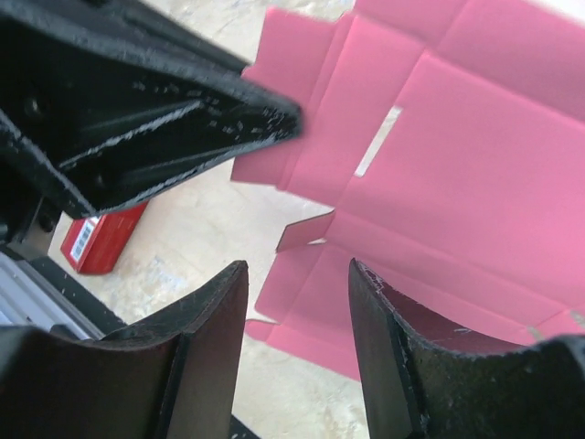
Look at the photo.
> camera to pixel (143,342) distance pls
Reply in plain English.
From the viewpoint of this photo, pixel (143,342) is 6.3 centimetres away.
> please estimate depth for pixel (260,396)
Reply in plain English.
Judging by eye, pixel (260,396) is 31.1 centimetres from the camera.
> How far does pixel (484,53) lie from the point of view of this shot? Reply in plain English.
In camera coordinates, pixel (484,53) has a depth of 10.4 centimetres.
> Find which of pixel (222,165) and pixel (284,277) lies farther from the camera. Reply in plain English.
Comparing pixel (222,165) with pixel (284,277), the object at greater depth is pixel (222,165).
> In this picture, how far from the camera is pixel (331,150)? Reply in plain English.
The camera is separated from pixel (331,150) by 14.0 centimetres.
> distance from camera to pixel (120,264)? Reply in plain English.
Pixel (120,264) is at a depth of 41.7 centimetres.
